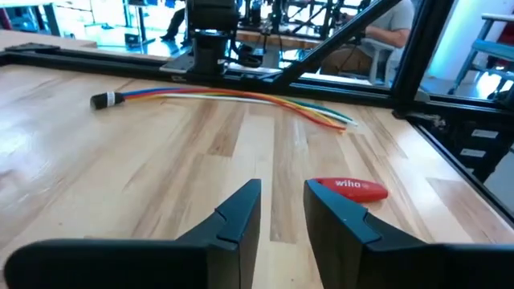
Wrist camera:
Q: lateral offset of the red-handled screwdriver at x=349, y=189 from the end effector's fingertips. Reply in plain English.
7.4 centimetres to the right.
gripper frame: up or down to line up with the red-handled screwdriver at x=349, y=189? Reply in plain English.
Go down.
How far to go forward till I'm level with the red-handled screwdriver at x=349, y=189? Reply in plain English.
12.0 centimetres along the approach axis.
